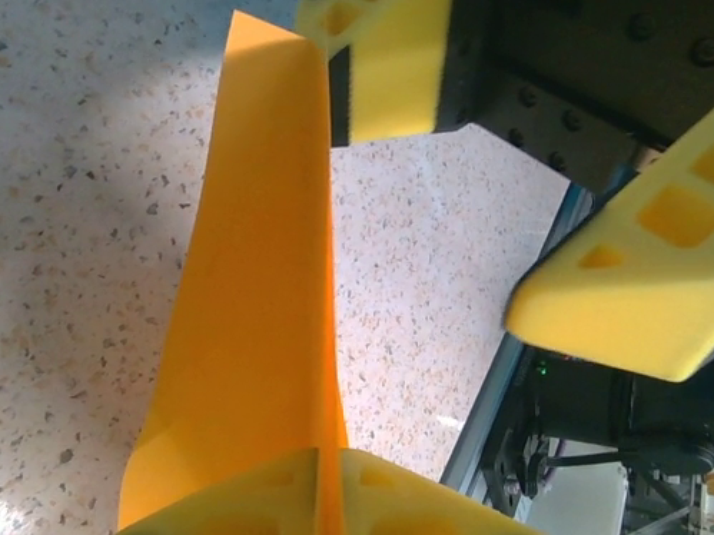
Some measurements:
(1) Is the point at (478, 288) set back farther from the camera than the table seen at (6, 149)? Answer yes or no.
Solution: yes
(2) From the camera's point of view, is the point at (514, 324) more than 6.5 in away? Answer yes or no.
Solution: no
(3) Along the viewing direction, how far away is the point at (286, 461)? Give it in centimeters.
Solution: 8.3 cm
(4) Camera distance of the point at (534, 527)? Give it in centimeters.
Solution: 54.6 cm
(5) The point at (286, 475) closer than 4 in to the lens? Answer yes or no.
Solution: yes
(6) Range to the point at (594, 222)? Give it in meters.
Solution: 0.098 m
